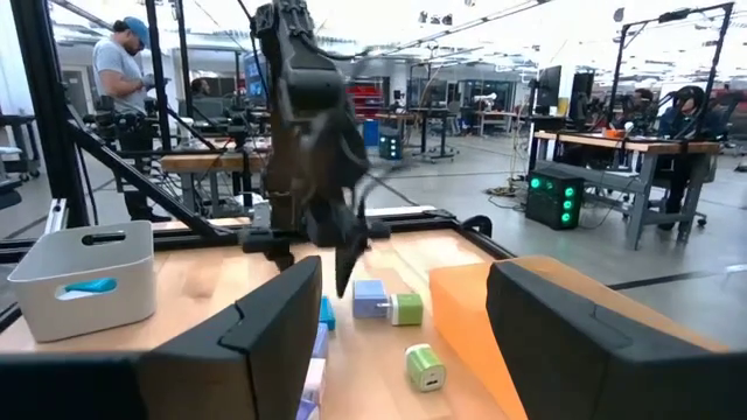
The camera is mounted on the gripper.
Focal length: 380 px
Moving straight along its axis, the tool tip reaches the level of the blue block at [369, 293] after thirty-three centimetres.
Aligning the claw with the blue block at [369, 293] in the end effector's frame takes one centimetre to the left and twenty-two centimetres down.
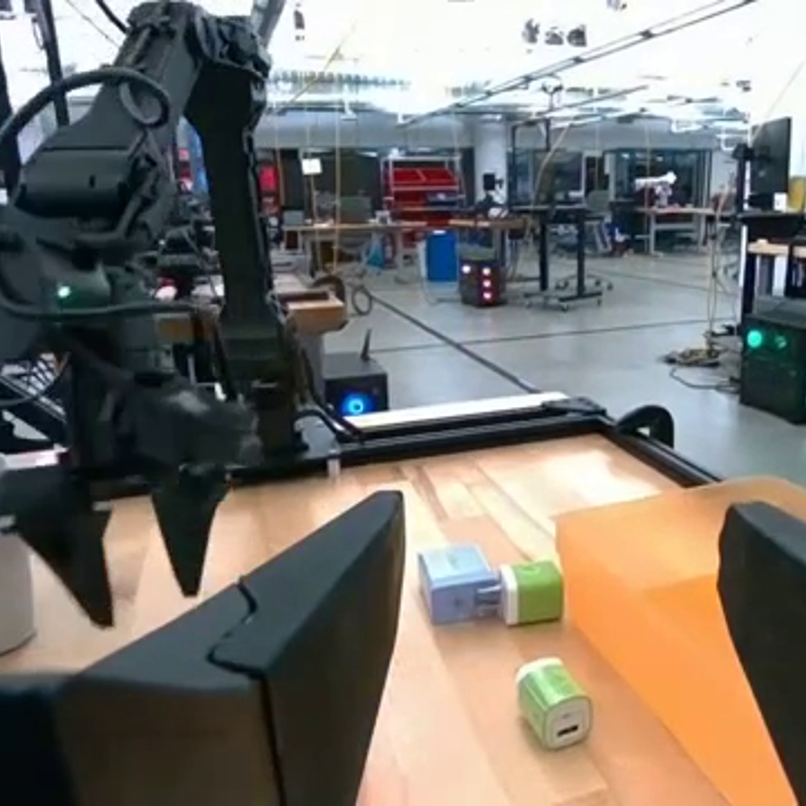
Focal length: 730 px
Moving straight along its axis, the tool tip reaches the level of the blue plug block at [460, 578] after thirty-two centimetres.
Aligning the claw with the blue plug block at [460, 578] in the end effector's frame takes four centimetres to the left and twenty-three centimetres down.
